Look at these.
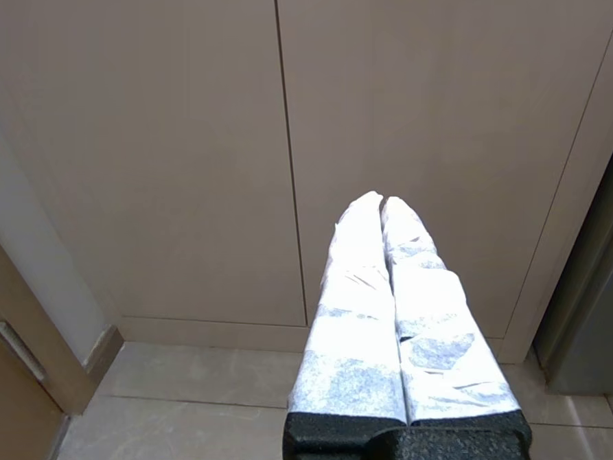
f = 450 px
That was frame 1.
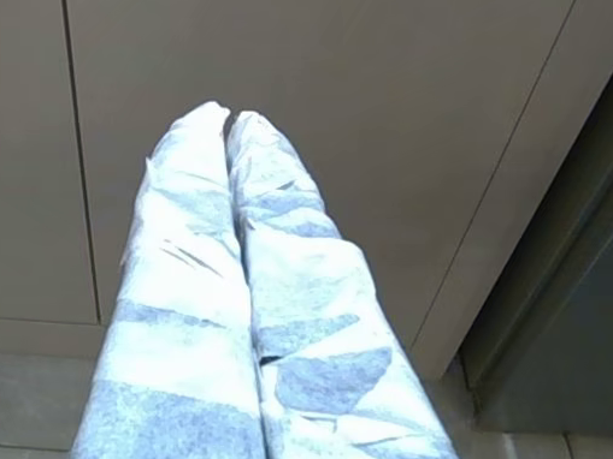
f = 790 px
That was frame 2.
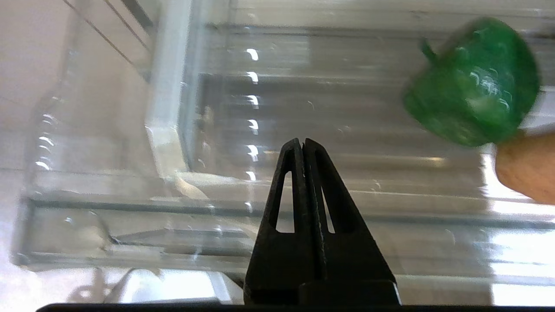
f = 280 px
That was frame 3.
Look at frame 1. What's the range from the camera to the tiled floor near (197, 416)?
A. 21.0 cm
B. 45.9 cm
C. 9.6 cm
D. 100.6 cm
D
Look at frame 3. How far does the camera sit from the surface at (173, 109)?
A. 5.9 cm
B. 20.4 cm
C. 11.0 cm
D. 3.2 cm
B
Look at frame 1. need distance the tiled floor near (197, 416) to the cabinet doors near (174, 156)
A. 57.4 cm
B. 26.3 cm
A
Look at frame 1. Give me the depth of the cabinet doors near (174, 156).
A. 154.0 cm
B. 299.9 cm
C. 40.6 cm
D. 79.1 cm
D
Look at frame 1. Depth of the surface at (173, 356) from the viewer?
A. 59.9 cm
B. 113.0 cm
B
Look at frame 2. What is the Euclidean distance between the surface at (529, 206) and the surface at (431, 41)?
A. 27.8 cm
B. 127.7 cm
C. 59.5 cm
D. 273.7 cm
A
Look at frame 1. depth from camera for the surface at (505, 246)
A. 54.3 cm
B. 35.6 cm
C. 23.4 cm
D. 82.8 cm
D
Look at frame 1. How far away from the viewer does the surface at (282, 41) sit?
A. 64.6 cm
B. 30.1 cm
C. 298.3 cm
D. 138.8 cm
A
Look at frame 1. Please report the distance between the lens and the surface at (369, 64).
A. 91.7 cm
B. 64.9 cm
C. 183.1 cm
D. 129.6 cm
B
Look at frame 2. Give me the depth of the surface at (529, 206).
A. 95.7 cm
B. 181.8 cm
A
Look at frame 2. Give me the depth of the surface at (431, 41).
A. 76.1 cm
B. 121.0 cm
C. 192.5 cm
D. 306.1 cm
A
